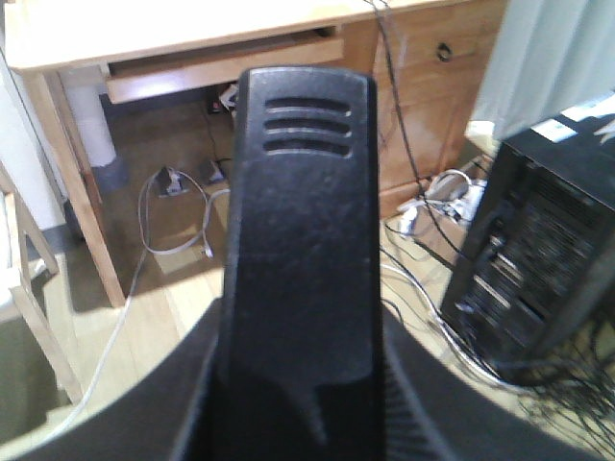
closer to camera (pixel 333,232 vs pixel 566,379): Pixel 333,232
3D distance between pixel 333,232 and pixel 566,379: 1.4 m
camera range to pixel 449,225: 1.5 m
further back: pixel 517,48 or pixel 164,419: Pixel 517,48
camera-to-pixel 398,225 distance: 1.6 m
